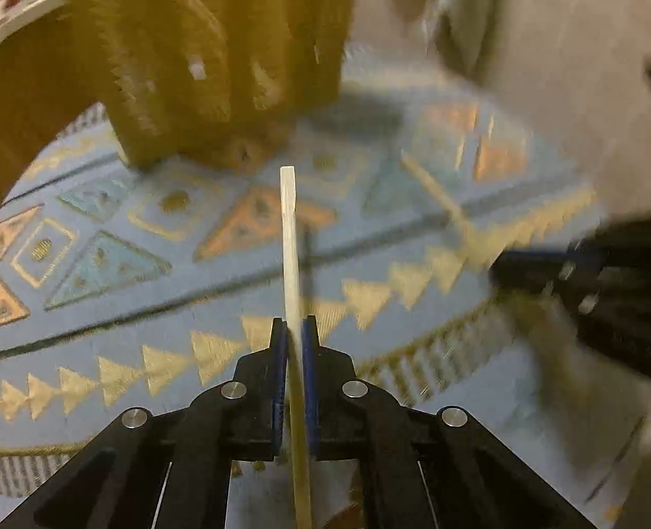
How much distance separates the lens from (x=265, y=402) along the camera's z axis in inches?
3.05

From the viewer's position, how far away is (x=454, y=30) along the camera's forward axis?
392 mm

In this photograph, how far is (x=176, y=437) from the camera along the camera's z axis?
0.064m

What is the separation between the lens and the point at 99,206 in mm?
168

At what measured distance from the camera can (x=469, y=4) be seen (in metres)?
0.346

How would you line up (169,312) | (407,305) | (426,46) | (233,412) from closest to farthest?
1. (233,412)
2. (169,312)
3. (407,305)
4. (426,46)

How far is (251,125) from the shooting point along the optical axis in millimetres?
219

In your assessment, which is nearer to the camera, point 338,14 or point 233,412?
point 233,412

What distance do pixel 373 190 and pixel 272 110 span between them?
10.1cm

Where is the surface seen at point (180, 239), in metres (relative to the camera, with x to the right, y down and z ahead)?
(-0.081, -0.013, 0.166)

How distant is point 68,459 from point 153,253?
0.417ft

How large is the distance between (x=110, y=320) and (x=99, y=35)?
159 millimetres

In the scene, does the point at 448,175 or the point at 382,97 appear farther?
the point at 382,97

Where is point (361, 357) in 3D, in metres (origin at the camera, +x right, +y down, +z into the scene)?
(0.018, 0.045, 0.149)

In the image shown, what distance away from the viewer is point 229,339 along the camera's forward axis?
0.473 feet

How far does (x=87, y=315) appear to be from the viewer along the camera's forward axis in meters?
0.136

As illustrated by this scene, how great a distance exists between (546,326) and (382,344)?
0.390 ft

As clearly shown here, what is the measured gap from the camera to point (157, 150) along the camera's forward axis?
0.644 feet

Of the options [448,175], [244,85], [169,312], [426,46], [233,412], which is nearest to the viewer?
[233,412]

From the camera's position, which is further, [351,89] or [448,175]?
[351,89]

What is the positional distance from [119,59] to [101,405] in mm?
190

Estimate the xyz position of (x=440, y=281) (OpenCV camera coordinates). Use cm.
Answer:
(6.6, 1.0, 17.5)
